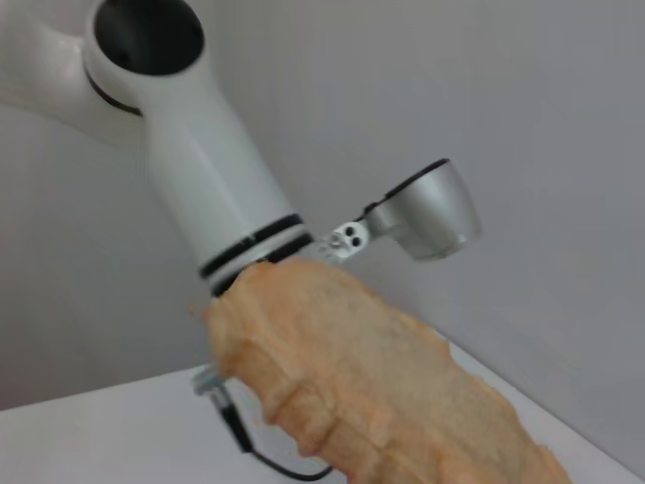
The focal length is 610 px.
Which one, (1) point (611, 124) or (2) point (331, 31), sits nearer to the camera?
(1) point (611, 124)

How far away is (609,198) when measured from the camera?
492mm

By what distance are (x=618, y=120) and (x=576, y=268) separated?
0.440 feet

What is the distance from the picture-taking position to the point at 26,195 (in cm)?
97.8

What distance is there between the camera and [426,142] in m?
0.688

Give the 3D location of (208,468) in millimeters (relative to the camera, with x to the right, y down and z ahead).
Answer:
(-104, 193, 529)

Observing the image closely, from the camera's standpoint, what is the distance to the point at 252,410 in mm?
610

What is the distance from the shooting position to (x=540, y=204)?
560 millimetres

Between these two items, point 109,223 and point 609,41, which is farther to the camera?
point 109,223

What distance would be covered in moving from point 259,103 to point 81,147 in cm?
29.4

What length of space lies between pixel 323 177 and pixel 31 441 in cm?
52.0

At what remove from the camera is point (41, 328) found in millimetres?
1076

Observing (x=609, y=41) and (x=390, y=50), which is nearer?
(x=609, y=41)

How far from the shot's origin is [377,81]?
0.746 meters

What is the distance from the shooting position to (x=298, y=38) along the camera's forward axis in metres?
0.893

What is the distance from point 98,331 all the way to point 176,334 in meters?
0.137

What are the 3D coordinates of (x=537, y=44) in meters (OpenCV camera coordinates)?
(0.176, -0.168, 0.521)
